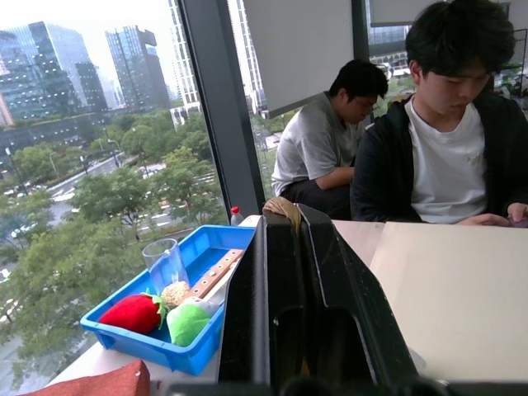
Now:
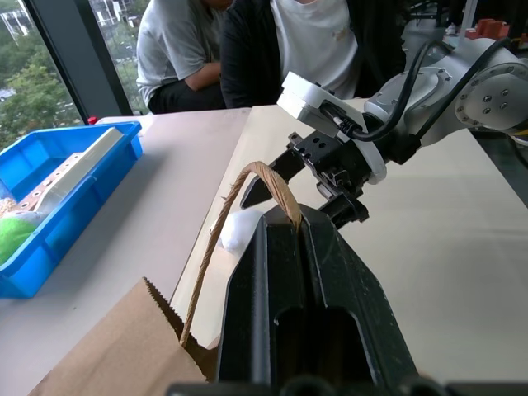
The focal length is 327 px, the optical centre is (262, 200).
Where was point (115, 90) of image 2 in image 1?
[255, 183]
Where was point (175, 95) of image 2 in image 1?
[304, 192]
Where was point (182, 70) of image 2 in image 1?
[314, 172]
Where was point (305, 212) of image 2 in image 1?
on the gripper
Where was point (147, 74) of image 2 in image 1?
[282, 171]
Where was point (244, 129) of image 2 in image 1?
[378, 245]
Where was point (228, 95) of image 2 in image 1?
[356, 202]
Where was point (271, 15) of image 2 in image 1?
[408, 137]
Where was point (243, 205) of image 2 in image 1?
hidden
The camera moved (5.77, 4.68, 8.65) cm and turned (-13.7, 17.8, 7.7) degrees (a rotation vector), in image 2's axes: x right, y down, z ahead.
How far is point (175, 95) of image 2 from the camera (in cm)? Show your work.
Match in image 1: (304, 192)
Lens distortion: small
Without the rotation = (304, 192) rotated by (13.7, -17.8, -7.7) degrees = (194, 112)
Shift in x = 194 - 175 = 19 px
Pixels from centre = 194 - 262 = -68 px
Depth = (focal length * move right - pixels from centre * move ahead) / shift = (327 * 5.77 - (-68) * 8.65) / 19 = (1886.79 - (-588.2)) / 19 = 2474.99 / 19 = 130.3 cm
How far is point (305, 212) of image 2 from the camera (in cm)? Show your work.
Match in image 1: it moves with the camera, so can't triangulate
Estimated depth: about 8.3 cm
